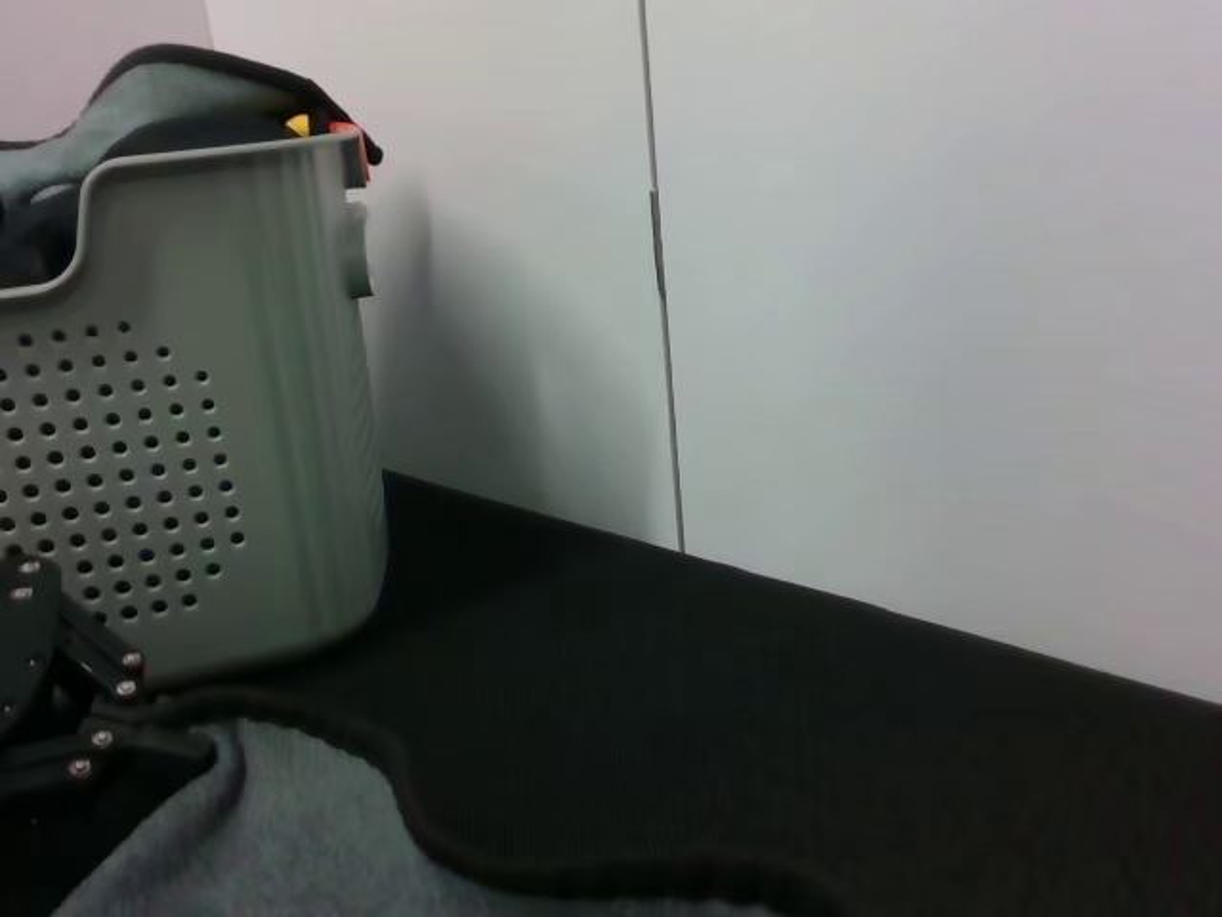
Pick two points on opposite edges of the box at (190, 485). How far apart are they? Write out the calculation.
True size ≈ 19.4 cm
Endpoints: (171, 152), (201, 675)
Size in the image = sqrt((201 - 171)^2 + (675 - 152)^2) = 524 px
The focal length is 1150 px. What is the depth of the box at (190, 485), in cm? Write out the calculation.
Distance = focal length * true size / size in the image = 1150 * 19.4 / 524 = 42.6 cm
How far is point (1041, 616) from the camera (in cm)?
45.1
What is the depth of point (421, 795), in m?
0.390
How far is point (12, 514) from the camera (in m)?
0.403
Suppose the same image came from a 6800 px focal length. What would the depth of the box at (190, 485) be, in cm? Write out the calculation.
Distance = focal length * true size / size in the image = 6800 * 19.4 / 524 = 251.8 cm
